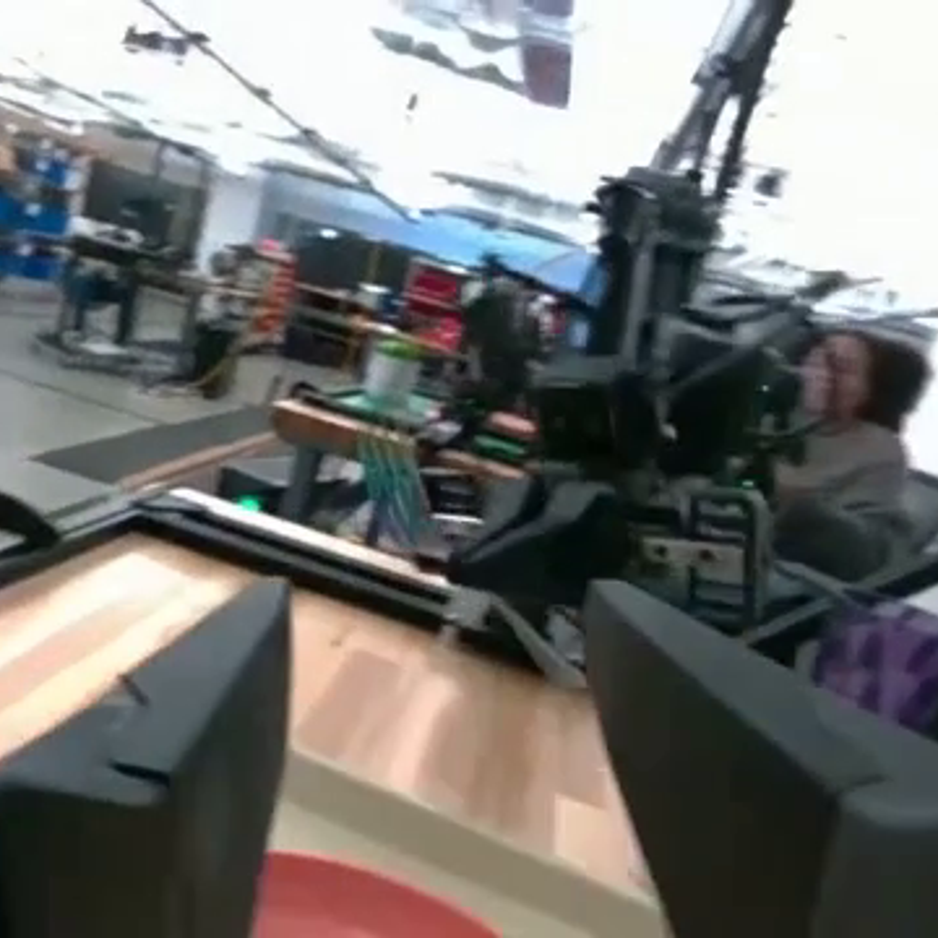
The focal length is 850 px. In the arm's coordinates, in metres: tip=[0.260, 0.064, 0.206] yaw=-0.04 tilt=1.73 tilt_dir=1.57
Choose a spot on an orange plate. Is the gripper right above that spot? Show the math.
Orange plate: at (329, 900)
Spot straight below the gripper: below the image
Error right in the image ~ 0.019 m
Error up in the image ~ 0.203 m
Image right, in the arm's axes = (cos(yaw), sin(yaw)) = (cos(-0.04), sin(-0.04)) = (0.999, -0.040)
Image up, in the arm's axes = (-sin(yaw), cos(yaw)) = (0.040, 0.999)
Move = error right * image right + error up * image up = 0.019 * (0.999, -0.040) + 0.203 * (0.040, 0.999) = (0.027, 0.202) m
Goal = tip + move = (0.260, 0.064) + (0.027, 0.202) = (0.287, 0.266) m
Distance to move = sqrt(0.027**2 + 0.202**2) = 0.204 m
Lined up (within 0.02 m)? 0.204 >= 0.02, so no
